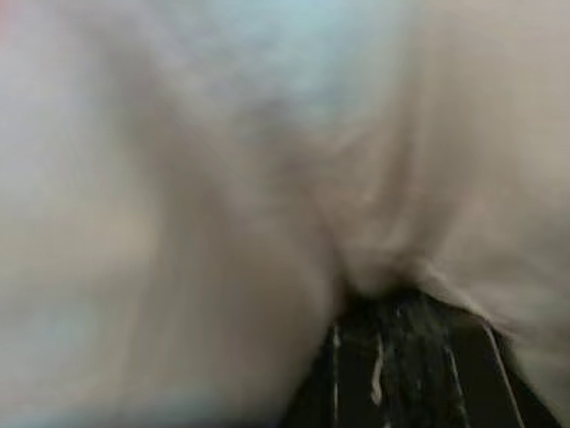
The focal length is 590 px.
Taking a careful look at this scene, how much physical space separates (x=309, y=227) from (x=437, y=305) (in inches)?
0.76

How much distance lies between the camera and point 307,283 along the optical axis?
0.247ft

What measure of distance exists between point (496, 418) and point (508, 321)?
16 mm

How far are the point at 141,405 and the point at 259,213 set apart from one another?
0.027 metres

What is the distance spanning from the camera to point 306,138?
7.4cm

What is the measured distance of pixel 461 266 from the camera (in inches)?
2.97

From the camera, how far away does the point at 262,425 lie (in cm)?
6.8

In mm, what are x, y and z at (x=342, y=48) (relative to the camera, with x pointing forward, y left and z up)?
(73, -7, 20)

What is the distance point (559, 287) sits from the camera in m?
0.071

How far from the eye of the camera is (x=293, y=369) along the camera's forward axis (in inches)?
2.88

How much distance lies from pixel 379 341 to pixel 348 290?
1.0cm

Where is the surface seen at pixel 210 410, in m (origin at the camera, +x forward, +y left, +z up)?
(0.066, 0.009, -0.023)

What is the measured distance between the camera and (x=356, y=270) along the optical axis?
7.8 centimetres

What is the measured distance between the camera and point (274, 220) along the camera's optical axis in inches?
2.92

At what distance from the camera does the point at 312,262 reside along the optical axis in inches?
2.99

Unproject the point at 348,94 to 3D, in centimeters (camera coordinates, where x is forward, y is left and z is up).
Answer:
(7.2, -0.8, 1.5)

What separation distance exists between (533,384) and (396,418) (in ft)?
0.070
